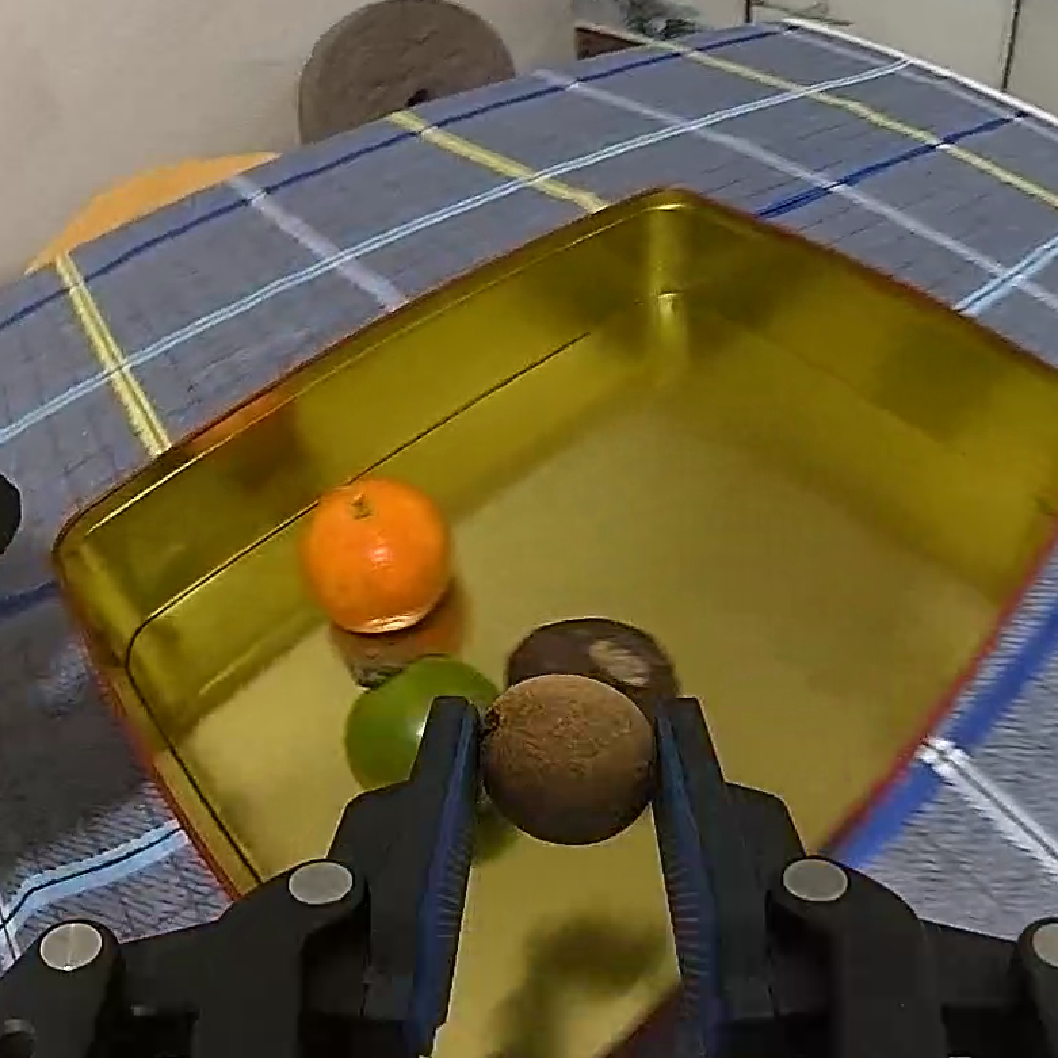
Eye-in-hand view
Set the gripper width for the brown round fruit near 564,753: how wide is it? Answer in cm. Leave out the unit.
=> 2.3
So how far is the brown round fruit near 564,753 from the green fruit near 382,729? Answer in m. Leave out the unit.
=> 0.076
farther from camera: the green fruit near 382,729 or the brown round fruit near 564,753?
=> green fruit
